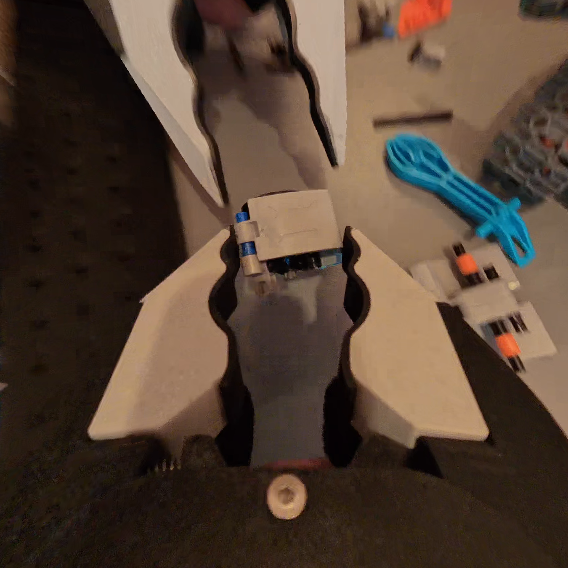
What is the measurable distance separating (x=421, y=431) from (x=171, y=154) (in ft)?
0.705

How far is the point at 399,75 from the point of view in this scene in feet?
0.698

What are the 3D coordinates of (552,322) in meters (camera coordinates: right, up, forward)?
(0.128, -0.017, 0.160)

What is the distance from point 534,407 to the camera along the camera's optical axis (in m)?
0.067

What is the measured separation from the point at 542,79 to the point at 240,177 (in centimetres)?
19.7

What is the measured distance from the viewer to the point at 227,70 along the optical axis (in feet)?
0.763

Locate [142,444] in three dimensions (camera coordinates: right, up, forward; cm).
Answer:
(-2.5, -2.8, 6.2)

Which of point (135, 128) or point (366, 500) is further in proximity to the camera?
point (135, 128)

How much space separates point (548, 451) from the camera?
60 mm

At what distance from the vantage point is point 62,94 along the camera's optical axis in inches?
8.53

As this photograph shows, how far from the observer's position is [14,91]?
0.224 m

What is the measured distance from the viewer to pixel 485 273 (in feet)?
0.525

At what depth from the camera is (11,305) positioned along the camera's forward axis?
7.06 inches

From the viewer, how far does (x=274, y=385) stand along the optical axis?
169 mm

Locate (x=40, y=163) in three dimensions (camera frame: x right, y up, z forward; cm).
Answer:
(-14.6, 7.4, 20.3)

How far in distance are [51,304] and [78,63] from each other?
168 mm

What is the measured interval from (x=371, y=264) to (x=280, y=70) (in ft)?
0.618

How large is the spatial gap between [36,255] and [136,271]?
60 millimetres
